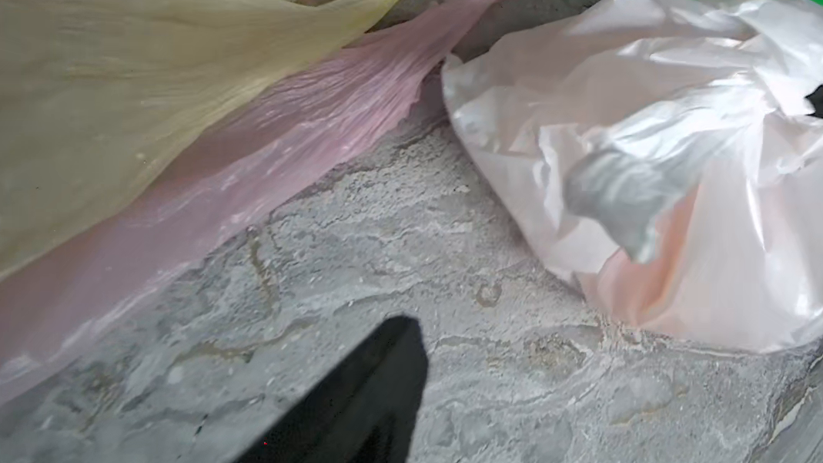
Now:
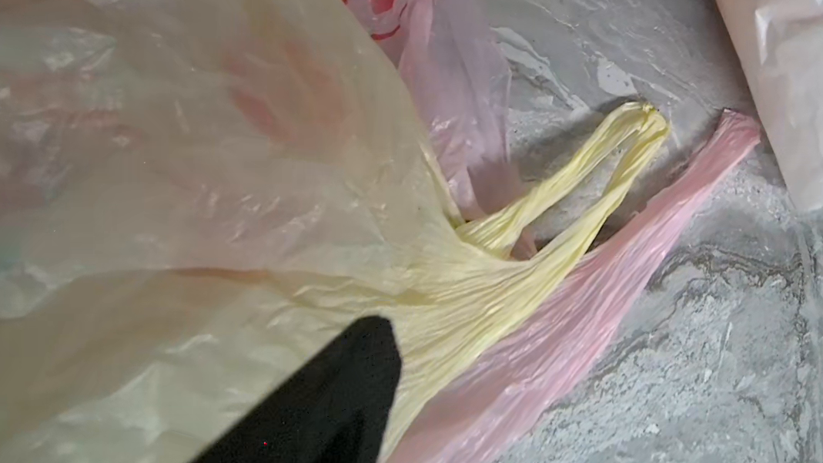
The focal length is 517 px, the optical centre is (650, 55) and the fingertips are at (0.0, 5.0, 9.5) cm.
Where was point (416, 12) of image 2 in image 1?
out of view
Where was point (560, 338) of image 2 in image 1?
[358, 86]
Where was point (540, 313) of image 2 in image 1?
[331, 70]
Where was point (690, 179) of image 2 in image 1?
out of view
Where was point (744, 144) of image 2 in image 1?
out of view
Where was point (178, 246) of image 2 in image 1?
out of view
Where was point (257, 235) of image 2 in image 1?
out of view
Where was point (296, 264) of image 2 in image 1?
out of view
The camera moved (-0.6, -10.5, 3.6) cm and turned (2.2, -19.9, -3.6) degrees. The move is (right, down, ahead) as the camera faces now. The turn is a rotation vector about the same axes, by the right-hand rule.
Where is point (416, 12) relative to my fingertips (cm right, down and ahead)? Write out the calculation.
Match in image 1: out of view, so can't triangulate
Depth by eye ≈ 28.4 cm
Right of the camera ≈ -12.9 cm
Down from the camera ≈ -2.2 cm
From the fingertips = (right, down, depth) - fingertips = (-12.9, -2.2, 28.4) - (0.0, 5.0, 9.5) = (-12.9, -7.2, 18.9) cm
If I closed now, would that point be between the fingertips? no
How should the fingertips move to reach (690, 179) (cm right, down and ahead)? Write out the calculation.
Match in image 1: out of view, so can't triangulate
Depth by eye ≈ 32.0 cm
Right of the camera ≈ 2.4 cm
Down from the camera ≈ 7.2 cm
From the fingertips = (right, down, depth) - fingertips = (2.4, 7.2, 32.0) - (0.0, 5.0, 9.5) = (2.4, 2.2, 22.5) cm
If I closed now, would that point be between the fingertips? no
